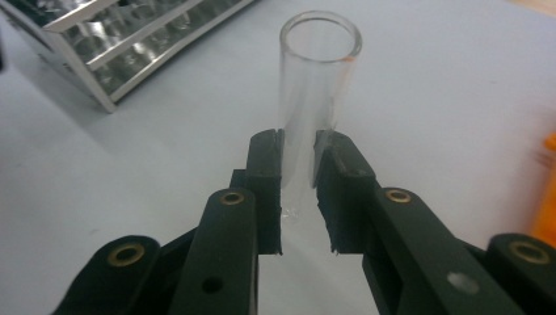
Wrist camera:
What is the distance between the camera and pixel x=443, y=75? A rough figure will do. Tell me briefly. Pixel x=443, y=75 sits about 9 in away.
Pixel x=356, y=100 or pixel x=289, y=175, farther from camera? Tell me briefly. Pixel x=356, y=100 sits farther back.
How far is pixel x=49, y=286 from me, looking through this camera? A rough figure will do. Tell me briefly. The camera is 6 in from pixel x=49, y=286.
